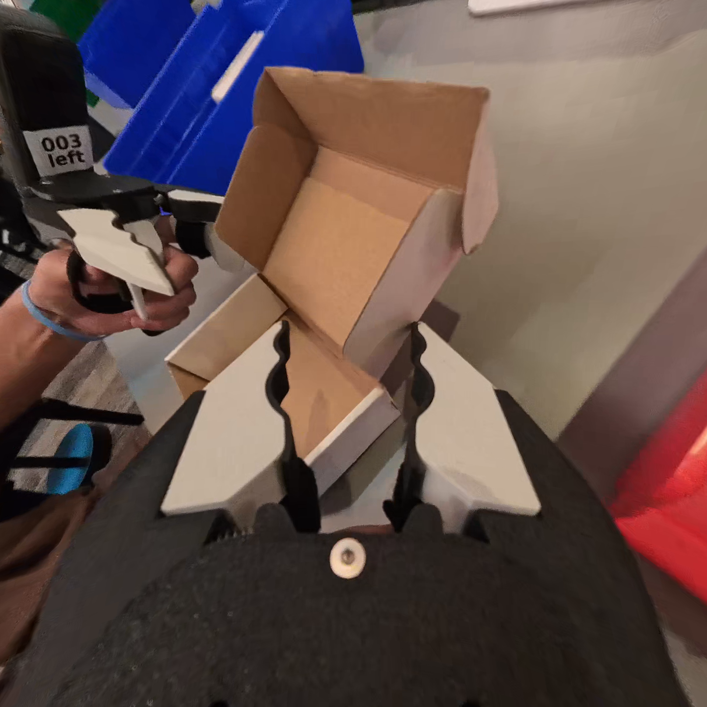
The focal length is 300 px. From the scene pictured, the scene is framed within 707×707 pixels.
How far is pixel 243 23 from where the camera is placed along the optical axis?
1.333ft

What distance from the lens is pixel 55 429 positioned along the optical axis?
1734mm

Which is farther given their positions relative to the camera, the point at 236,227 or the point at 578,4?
the point at 578,4

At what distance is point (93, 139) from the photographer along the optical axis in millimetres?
660

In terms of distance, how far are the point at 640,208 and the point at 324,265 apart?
197mm

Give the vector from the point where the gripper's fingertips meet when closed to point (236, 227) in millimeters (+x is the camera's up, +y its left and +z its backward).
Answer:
(74, 82, -58)

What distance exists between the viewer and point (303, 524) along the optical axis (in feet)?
0.652

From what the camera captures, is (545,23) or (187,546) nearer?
(187,546)

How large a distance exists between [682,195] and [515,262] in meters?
0.091

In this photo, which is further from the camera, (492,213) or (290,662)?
(492,213)

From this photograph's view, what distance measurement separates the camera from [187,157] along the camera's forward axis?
260 mm

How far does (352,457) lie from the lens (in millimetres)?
194

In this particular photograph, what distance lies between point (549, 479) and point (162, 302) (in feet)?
0.909

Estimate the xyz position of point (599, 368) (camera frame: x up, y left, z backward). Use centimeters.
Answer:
(-0.9, -13.8, -16.6)

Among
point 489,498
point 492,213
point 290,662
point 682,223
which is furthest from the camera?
point 682,223

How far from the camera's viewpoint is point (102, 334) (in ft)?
0.865

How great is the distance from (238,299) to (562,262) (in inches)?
9.17

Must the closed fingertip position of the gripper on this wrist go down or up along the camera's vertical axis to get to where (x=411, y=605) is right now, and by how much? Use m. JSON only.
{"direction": "down", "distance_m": 0.053}

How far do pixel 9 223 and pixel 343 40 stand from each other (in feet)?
5.667

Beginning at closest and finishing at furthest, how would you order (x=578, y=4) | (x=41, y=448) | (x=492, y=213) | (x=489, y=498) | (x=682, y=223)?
(x=489, y=498)
(x=492, y=213)
(x=682, y=223)
(x=578, y=4)
(x=41, y=448)

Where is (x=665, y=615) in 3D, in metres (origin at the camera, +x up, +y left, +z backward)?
(-0.114, -0.136, -0.129)

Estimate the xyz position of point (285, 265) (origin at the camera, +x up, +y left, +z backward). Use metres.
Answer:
(0.065, 0.050, -0.219)

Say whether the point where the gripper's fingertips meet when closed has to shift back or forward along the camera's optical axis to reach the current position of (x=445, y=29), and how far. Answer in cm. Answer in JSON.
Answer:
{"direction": "forward", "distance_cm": 16.1}

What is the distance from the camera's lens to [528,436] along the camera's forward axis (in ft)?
0.250

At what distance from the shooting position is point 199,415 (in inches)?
3.24

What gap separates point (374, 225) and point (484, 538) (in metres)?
0.155

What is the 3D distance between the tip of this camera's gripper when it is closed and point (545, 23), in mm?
335
